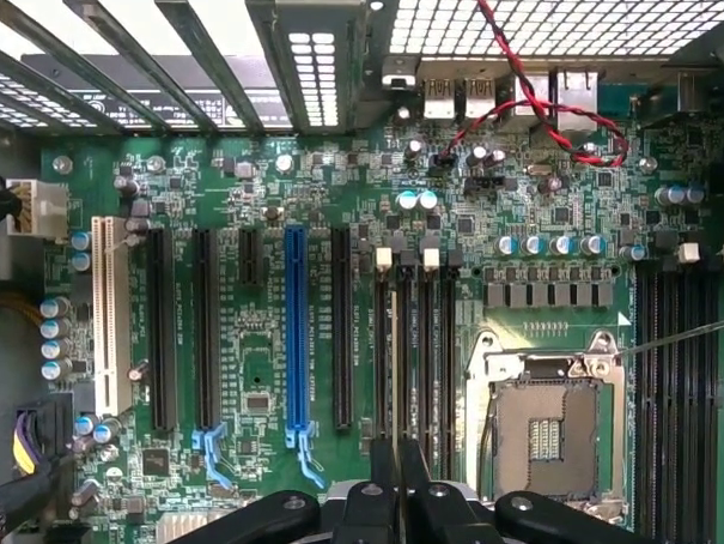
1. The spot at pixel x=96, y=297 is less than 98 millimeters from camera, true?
No.
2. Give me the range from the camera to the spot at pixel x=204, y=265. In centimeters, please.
21.3 centimeters.
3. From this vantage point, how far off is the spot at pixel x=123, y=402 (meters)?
0.205 meters.
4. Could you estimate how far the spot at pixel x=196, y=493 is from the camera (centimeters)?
21.7 centimeters.
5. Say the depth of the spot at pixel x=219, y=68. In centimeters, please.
14.6 centimeters.
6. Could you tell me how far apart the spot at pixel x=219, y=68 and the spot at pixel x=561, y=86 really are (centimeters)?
13.4 centimeters.
